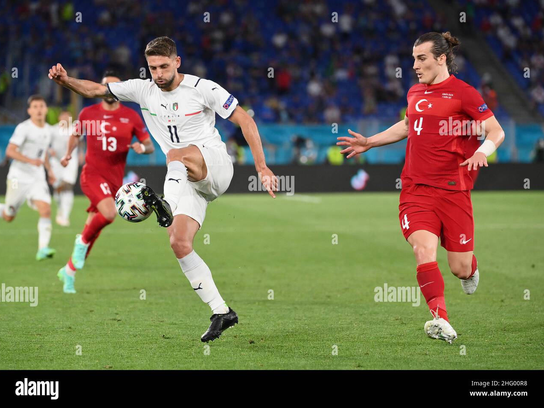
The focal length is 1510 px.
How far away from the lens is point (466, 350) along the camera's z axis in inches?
428

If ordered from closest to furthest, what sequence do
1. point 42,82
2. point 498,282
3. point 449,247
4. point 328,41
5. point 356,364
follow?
point 356,364
point 449,247
point 498,282
point 42,82
point 328,41

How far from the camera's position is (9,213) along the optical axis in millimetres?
23358

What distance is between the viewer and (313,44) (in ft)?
205

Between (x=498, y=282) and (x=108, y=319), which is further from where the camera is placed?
(x=498, y=282)

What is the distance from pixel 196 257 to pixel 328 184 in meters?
37.5

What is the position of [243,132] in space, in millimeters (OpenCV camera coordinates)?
(-218, -551, 11734)

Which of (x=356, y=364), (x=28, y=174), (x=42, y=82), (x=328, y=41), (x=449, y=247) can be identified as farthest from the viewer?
(x=328, y=41)

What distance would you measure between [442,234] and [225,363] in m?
2.54

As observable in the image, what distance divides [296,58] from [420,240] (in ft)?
166

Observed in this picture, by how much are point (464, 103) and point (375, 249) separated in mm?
12681

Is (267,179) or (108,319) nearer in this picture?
(267,179)

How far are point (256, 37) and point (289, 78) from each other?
404cm

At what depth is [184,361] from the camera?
1022cm

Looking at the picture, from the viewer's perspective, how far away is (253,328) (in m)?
12.8

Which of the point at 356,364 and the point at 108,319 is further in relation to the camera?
the point at 108,319

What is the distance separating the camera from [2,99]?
172 ft

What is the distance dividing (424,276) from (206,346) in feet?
5.65

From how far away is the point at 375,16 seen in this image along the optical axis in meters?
65.4

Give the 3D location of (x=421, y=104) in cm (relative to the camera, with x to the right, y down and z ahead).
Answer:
(116, -77, 1170)

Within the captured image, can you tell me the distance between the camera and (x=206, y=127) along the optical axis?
12297 millimetres

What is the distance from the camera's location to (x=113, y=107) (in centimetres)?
1814

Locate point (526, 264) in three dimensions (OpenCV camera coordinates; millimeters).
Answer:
(3435, 816, 20455)
